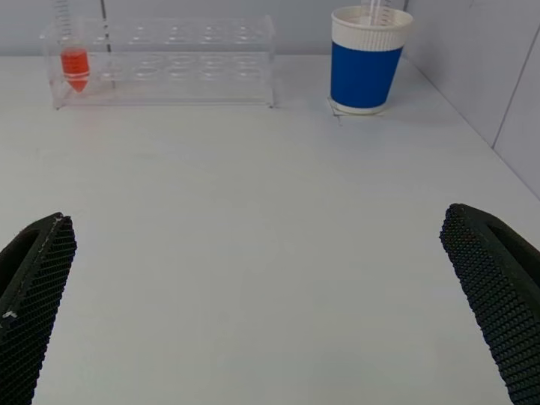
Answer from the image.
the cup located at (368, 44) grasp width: 0.062 m
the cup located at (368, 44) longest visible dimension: 0.087 m
